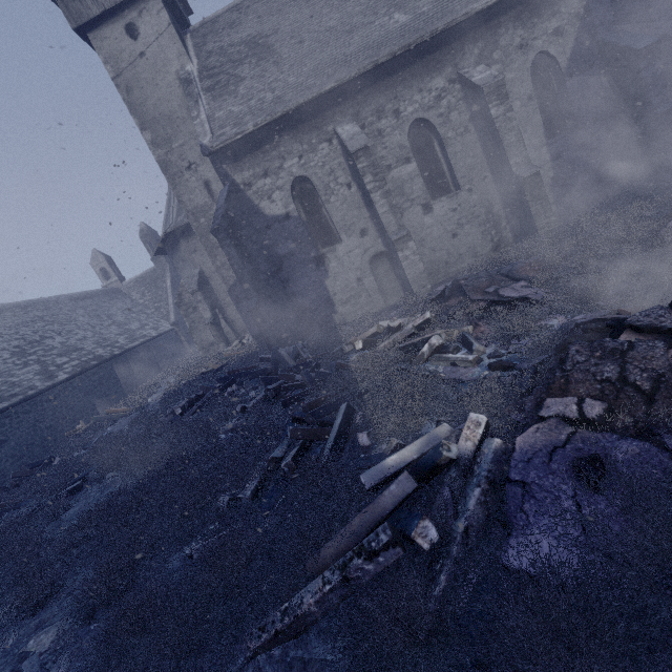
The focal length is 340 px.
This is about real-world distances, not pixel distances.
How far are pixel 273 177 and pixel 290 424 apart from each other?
876 centimetres

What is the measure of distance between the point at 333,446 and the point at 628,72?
14.2 m

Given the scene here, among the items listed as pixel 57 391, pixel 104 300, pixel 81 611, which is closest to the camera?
pixel 81 611

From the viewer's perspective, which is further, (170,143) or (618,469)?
(170,143)

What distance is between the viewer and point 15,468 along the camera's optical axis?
13.2 metres

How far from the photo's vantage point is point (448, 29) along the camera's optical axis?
34.4ft

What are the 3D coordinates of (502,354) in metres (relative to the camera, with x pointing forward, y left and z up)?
(5.23, -2.59, -0.29)

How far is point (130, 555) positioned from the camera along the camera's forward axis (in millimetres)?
4418

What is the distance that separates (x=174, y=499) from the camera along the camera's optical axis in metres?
5.17

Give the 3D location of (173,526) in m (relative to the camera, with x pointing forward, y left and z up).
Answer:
(4.44, 2.14, -2.52)

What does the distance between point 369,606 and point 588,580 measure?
1.43 meters

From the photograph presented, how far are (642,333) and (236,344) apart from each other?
51.8ft

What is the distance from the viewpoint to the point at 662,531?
202 cm

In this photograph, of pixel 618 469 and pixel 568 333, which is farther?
pixel 568 333

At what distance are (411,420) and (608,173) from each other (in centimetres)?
1282

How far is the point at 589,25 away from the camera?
1056 cm

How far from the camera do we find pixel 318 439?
4.95 metres

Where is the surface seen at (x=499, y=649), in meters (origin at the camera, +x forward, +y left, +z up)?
(1.79, -0.87, -1.67)

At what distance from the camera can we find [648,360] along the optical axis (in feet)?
9.47

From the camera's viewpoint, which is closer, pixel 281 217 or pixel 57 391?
pixel 281 217

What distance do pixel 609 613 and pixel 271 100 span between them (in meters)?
13.7

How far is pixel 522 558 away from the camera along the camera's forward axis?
226cm

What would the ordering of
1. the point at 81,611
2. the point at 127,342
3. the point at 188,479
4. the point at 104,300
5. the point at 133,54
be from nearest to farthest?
the point at 81,611 < the point at 188,479 < the point at 133,54 < the point at 127,342 < the point at 104,300
